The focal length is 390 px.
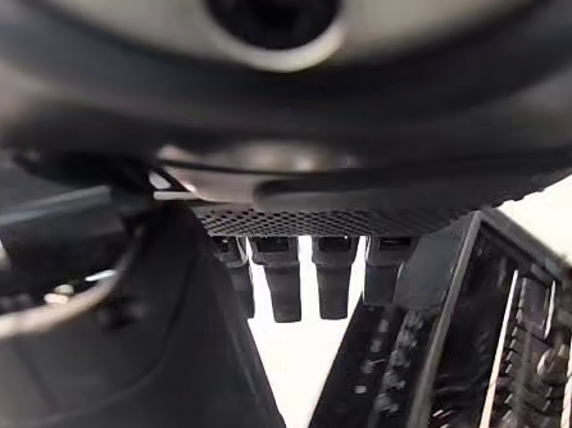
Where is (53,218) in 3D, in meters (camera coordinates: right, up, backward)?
(-0.032, -0.001, -0.057)

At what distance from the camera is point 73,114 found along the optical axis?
0.054m

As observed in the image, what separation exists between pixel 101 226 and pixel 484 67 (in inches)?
2.20

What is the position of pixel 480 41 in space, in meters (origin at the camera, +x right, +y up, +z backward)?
(0.023, 0.020, -0.047)

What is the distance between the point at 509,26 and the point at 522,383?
508 millimetres

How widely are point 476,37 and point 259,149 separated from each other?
0.032m

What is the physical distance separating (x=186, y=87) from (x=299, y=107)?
1.4cm

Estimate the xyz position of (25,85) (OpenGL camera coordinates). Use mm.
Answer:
(-30, 15, -51)

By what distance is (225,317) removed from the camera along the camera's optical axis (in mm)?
66

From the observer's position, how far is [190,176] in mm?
65

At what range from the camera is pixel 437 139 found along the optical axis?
57mm

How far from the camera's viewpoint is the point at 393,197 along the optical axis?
0.069 m

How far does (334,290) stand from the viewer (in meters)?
0.160

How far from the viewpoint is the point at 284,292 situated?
0.520ft

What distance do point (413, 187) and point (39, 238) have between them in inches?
2.24

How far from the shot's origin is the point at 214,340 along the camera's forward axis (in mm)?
63

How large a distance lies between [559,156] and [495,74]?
22mm

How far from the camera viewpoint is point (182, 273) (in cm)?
6.1
